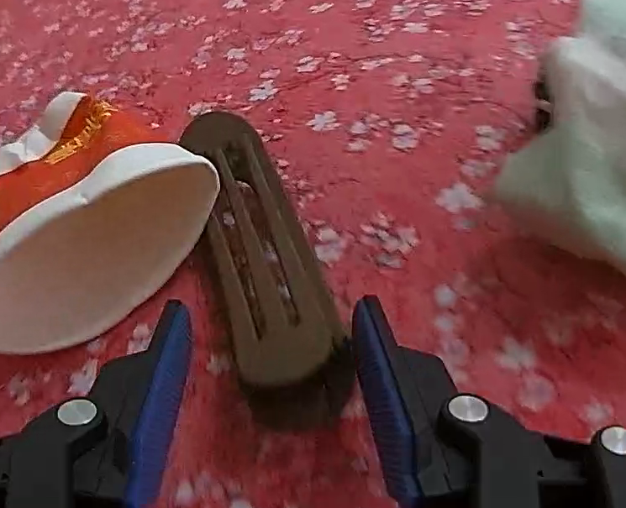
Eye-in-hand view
For my depth test, please say which of pixel x=527, y=116 and pixel x=384, y=81 is the farther object. Answer: pixel x=384, y=81
Tell me whether pixel x=69, y=236 is closer to the camera than pixel x=483, y=211. Reply YES or NO. Answer: YES
If I'm looking through this camera, how far away is pixel x=483, y=236 in inches? Just the number. Answer: 5.7
At what distance from the camera does pixel x=470, y=293 appear in inches? Just the number. Answer: 5.4
What's the camera depth reading for pixel x=486, y=241 in inches? Just the number. Answer: 5.7
